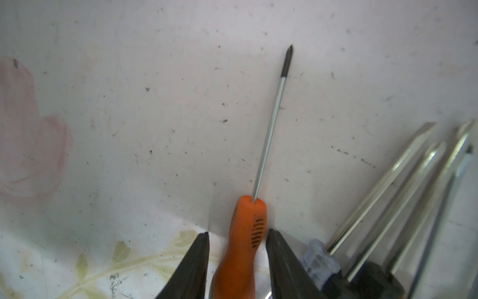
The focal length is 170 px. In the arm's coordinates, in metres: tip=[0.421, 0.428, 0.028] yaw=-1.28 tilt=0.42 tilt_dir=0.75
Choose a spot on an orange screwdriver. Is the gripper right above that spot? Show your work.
Orange screwdriver: pixel (245, 233)
Where the gripper would land: (237, 242)
Error right in the picture ~ 0.006 m
Error up in the picture ~ 0.010 m
Picture right, in the arm's axes = (cos(yaw), sin(yaw)) = (cos(-1.28), sin(-1.28)) = (0.287, -0.958)
Picture up, in the arm's axes = (-sin(yaw), cos(yaw)) = (0.958, 0.287)
Move = error right * picture right + error up * picture up = 0.006 * (0.287, -0.958) + 0.010 * (0.958, 0.287) = (0.011, -0.003) m
Goal = tip + move = (0.421, 0.428) + (0.011, -0.003) = (0.432, 0.425) m
Length of the move = sqrt(0.011**2 + (-0.003)**2) = 0.011 m
Lined up (within 0.02 m)? 0.011 < 0.02, so yes
